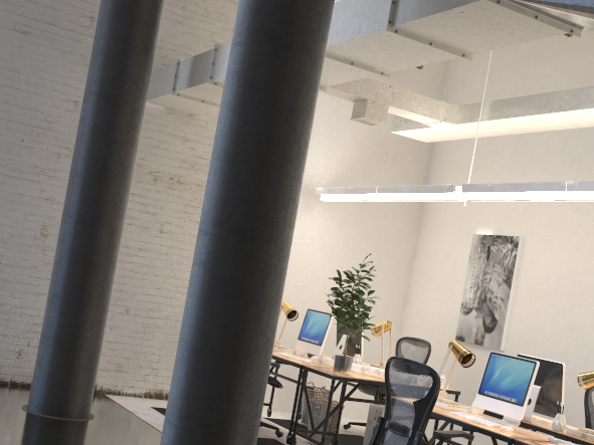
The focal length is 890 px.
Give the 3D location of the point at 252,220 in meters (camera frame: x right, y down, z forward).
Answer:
(-0.23, -0.01, 4.73)

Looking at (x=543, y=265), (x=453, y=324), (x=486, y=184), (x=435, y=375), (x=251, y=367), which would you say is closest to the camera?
(x=251, y=367)

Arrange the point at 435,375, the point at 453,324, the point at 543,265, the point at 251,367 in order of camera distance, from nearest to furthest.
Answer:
1. the point at 251,367
2. the point at 435,375
3. the point at 543,265
4. the point at 453,324

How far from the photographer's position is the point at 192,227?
9.39 m

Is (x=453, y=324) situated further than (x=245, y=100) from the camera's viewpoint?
Yes

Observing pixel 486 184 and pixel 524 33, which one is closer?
pixel 524 33

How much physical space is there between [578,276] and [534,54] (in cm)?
257

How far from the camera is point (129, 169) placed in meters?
7.65

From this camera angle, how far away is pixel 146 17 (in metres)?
7.64

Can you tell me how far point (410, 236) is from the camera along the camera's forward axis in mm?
10740

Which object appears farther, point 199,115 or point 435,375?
point 199,115

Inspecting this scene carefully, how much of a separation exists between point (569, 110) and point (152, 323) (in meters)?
4.68

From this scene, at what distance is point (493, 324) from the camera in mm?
9255

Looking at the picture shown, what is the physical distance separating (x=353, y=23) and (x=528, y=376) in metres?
2.63

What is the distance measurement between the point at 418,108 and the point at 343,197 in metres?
1.72

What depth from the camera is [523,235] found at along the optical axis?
921 cm

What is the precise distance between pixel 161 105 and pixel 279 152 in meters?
4.66

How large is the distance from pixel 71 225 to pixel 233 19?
129 inches

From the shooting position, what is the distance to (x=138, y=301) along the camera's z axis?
9.12 meters

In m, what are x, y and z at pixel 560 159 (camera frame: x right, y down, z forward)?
(2.63, -0.63, 8.97)

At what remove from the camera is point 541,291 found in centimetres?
883

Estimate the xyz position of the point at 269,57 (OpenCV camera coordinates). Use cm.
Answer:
(-15, -87, 479)

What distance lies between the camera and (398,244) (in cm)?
1066
